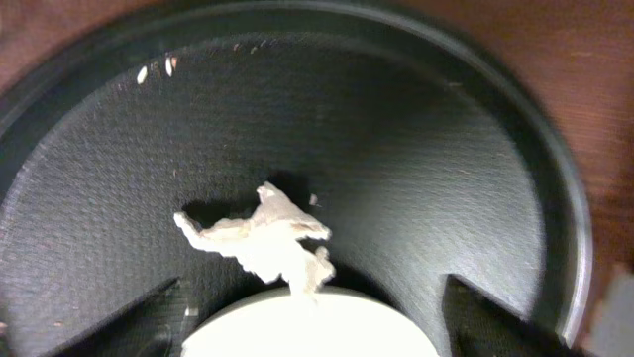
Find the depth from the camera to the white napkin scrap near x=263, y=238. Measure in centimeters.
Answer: 15.4 centimeters or so.
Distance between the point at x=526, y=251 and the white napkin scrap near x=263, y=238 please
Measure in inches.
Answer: Approximately 6.9 inches.
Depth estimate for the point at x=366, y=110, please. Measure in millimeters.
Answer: I'd say 169 millimeters.
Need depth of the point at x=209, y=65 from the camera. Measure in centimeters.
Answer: 15.1 centimeters from the camera.
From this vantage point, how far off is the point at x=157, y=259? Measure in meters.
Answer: Estimated at 0.175 meters.
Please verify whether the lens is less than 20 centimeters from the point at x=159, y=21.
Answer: Yes
